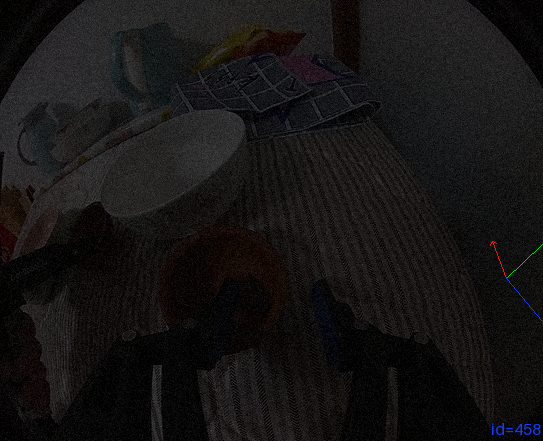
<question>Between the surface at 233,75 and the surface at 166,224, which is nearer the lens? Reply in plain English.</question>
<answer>Of the surface at 166,224 and the surface at 233,75, the lower depth value goes to the surface at 166,224.</answer>
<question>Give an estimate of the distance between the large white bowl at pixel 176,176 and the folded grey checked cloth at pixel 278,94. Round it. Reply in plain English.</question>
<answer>distance from the large white bowl at pixel 176,176 to the folded grey checked cloth at pixel 278,94 is roughly 6 inches</answer>
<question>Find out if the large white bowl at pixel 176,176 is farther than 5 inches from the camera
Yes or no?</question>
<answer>Yes.</answer>
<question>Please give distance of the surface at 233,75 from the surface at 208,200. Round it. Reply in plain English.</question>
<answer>The real-world distance between the surface at 233,75 and the surface at 208,200 is approximately 9 inches.</answer>
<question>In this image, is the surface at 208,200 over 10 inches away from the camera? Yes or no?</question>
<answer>No.</answer>
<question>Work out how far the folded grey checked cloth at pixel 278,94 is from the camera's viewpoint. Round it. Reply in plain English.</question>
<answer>The folded grey checked cloth at pixel 278,94 lies at roughly 9 inches from the camera.</answer>
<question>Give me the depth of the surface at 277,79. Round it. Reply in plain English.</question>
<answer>From the lens, the surface at 277,79 is about 9 inches away.</answer>
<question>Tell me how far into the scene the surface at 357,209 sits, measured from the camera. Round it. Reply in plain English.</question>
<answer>Looking through the camera, the surface at 357,209 is about 6 inches away.</answer>
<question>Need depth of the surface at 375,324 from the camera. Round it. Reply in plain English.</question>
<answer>The distance from the camera to the surface at 375,324 is 4 inches.</answer>
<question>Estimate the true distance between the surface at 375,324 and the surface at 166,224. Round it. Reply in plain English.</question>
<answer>The Euclidean distance from the surface at 375,324 to the surface at 166,224 measures 5 inches.</answer>
